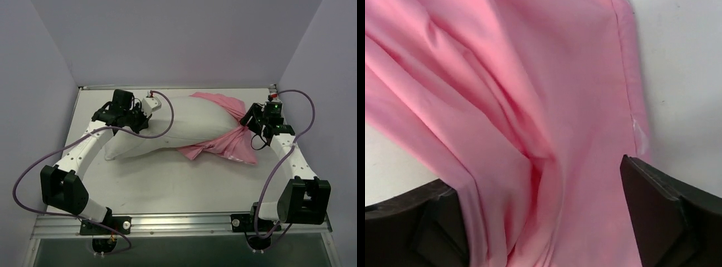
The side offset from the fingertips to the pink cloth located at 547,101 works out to 0.007 metres to the left.
